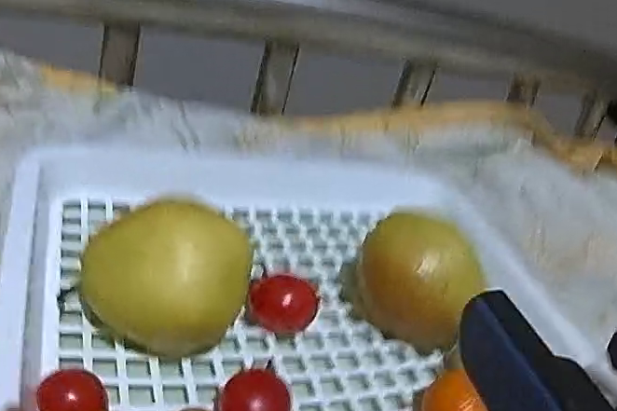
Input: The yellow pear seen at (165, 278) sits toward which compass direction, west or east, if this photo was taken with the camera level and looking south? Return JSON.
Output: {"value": "east"}
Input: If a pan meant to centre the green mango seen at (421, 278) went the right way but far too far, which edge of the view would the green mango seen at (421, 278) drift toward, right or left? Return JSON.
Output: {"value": "left"}
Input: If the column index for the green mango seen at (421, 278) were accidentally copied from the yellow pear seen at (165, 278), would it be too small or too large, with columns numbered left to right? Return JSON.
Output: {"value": "too small"}
